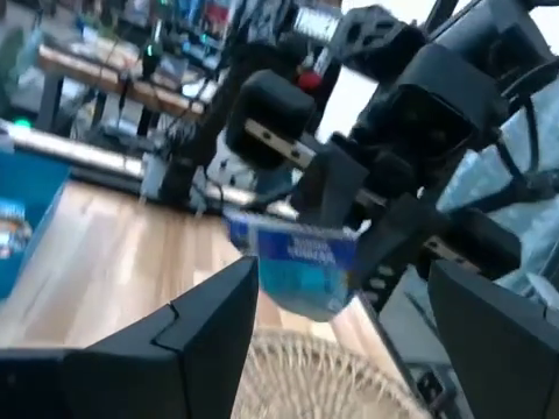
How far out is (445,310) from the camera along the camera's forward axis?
0.089 m

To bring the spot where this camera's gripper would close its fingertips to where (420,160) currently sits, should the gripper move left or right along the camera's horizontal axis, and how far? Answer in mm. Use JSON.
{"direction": "right", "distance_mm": 65}

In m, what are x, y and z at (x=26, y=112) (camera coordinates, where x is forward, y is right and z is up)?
(1.933, -1.209, 0.467)

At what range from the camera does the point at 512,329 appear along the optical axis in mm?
64

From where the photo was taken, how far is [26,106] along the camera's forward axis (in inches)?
75.88

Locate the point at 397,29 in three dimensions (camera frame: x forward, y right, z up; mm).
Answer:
(274, 88, 134)

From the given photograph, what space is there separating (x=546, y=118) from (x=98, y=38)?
9.022 feet

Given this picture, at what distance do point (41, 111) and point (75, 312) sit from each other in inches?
71.06

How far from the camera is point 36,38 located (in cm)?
63.5

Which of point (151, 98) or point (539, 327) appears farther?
point (151, 98)

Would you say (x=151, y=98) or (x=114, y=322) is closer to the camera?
(x=114, y=322)

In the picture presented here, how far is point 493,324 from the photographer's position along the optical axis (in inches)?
2.75

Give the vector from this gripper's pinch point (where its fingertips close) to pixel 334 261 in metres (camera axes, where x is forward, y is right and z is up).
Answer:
(0.010, -0.004, 0.004)

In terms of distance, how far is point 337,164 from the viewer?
20.8 centimetres

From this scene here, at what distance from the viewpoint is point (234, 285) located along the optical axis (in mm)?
84

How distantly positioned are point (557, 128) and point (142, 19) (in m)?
3.114

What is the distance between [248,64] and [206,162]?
0.269 meters

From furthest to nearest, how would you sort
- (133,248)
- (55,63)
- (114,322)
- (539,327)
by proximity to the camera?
(55,63) > (133,248) > (114,322) > (539,327)

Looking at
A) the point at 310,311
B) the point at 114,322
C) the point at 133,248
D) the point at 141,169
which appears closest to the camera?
the point at 310,311

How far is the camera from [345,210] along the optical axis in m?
0.200

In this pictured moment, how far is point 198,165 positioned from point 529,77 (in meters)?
0.620

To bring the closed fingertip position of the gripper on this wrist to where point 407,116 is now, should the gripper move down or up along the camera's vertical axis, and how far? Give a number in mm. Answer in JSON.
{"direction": "up", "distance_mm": 72}

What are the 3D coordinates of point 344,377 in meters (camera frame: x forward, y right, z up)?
(0.505, 0.089, -0.230)

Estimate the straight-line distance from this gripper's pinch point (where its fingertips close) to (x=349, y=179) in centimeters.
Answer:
10.6

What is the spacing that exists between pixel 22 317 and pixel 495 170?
2540 millimetres

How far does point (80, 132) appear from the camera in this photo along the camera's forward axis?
2.696m

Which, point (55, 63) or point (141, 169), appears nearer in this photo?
point (141, 169)
